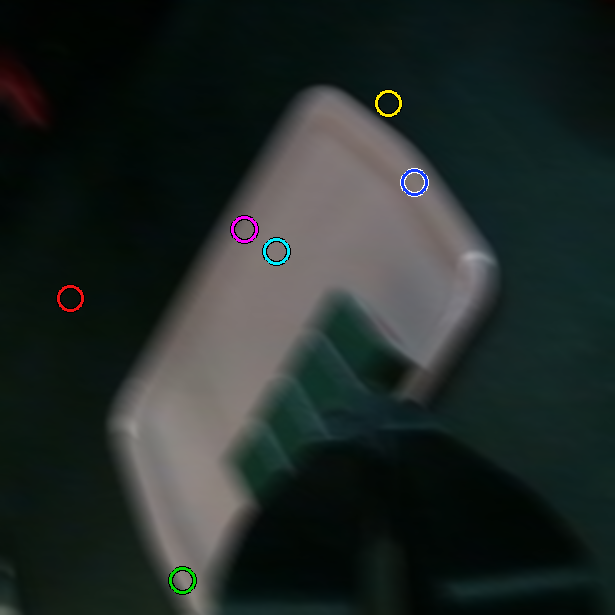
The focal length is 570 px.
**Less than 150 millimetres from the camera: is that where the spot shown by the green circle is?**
No.

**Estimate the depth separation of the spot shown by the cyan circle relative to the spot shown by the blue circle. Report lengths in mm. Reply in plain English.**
The camera's distance to the spot shown by the cyan circle is greater than its distance to the spot shown by the blue circle by 52 millimetres.

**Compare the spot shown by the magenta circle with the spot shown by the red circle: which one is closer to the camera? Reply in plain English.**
Looking at the spot shown by the magenta circle and the spot shown by the red circle, the camera sits closer to the spot shown by the magenta circle.

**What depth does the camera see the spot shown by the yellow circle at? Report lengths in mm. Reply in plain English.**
Relative to the camera, the spot shown by the yellow circle sits at a depth of 324 millimetres.

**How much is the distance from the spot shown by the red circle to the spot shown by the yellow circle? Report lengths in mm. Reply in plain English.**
The 3D distance between the spot shown by the red circle and the spot shown by the yellow circle comes to 274 millimetres.

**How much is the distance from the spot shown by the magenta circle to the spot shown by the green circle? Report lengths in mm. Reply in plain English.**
distance from the spot shown by the magenta circle to the spot shown by the green circle is roughly 160 millimetres

